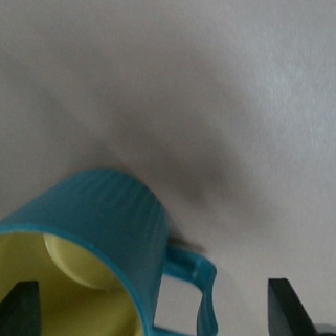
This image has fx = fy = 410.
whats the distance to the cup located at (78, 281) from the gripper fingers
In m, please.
Approx. 0.084 meters
